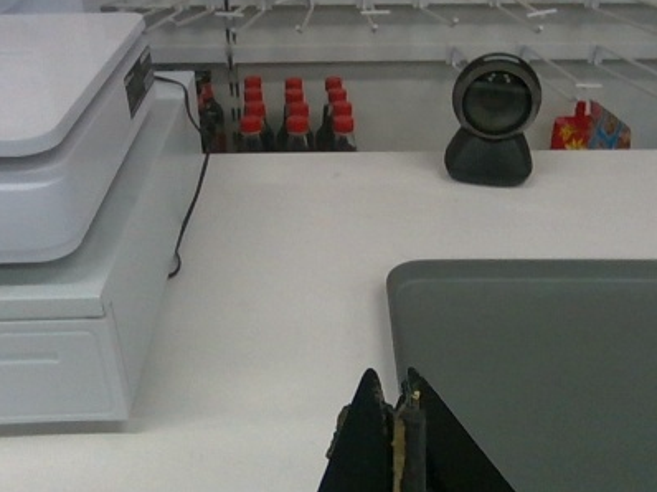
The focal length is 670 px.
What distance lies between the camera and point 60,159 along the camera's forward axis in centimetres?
35.1

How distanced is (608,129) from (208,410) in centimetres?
84.0

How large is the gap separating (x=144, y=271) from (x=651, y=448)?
345mm

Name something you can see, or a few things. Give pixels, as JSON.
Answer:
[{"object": "silver tray", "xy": [628, 387]}]

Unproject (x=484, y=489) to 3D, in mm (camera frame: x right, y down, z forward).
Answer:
(17, 27, 74)

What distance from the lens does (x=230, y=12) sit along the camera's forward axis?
3.651ft

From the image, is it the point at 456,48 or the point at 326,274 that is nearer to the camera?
the point at 326,274

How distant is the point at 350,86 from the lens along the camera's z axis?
1200 millimetres

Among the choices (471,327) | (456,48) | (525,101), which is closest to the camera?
(471,327)

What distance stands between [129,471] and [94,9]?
1.601 feet

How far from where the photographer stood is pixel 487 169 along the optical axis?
71.3 centimetres

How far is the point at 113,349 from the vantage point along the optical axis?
14.83 inches

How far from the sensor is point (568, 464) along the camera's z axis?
15.61 inches

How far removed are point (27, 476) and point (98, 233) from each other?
5.80 inches

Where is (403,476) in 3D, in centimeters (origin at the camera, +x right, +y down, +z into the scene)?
(1.0, 3.0, 8.6)

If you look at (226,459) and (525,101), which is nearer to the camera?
(226,459)

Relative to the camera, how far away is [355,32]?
3.770 feet

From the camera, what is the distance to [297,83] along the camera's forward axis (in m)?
1.128
